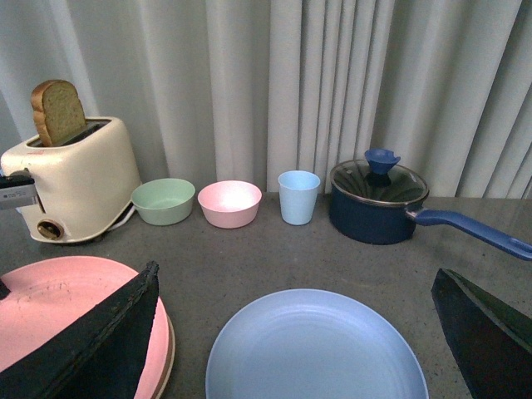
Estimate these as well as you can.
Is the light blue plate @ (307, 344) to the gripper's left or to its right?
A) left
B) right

B

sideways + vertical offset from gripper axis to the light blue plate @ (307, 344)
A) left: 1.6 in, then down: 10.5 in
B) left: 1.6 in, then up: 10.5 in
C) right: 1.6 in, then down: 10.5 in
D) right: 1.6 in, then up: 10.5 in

C

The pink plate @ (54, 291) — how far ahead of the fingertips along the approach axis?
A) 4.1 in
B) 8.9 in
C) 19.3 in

B

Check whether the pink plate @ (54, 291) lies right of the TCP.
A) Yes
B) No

B

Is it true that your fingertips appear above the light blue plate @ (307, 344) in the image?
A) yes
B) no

A

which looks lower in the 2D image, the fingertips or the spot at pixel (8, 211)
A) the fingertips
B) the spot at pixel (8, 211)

A

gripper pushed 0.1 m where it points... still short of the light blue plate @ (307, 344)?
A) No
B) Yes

B

